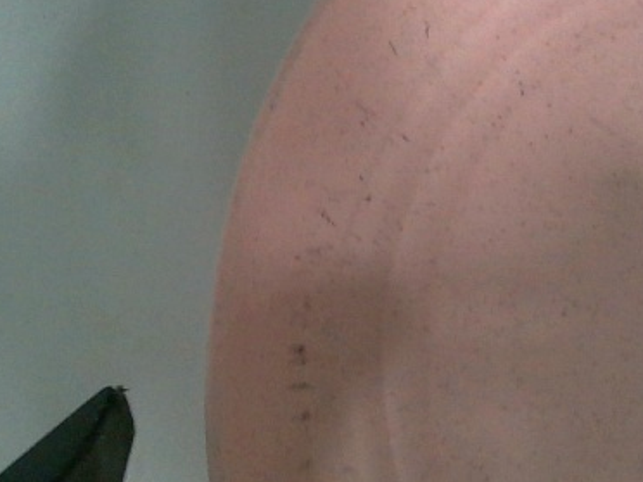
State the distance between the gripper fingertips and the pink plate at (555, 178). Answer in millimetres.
62 mm
